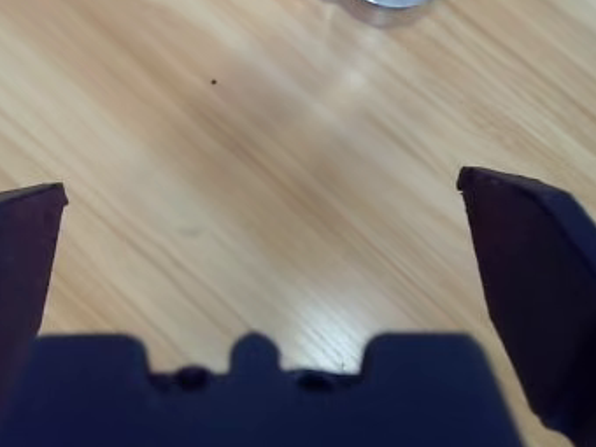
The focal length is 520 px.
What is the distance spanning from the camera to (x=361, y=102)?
31.1cm

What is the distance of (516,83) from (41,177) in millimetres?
287

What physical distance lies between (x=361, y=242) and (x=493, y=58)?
0.439 ft

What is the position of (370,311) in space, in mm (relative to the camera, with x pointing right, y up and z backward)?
(41, -50, -302)

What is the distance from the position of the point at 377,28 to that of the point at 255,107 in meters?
0.087

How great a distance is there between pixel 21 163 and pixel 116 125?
6.2cm

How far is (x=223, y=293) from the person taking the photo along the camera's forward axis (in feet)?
0.984

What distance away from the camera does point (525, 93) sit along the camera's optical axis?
31.5 cm

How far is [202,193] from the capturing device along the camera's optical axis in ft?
0.995

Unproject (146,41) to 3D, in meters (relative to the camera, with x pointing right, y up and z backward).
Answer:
(-0.092, 0.111, -0.308)

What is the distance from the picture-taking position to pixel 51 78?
30.4 centimetres

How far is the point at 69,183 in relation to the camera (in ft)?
0.988

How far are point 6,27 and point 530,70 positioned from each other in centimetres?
31.8

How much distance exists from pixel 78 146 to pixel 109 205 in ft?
0.136

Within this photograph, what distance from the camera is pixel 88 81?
30.5 cm

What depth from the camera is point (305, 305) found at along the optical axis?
30.1 cm

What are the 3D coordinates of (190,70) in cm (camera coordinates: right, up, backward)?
(-6.5, 9.2, -30.8)

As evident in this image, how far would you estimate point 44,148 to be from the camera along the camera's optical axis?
301mm
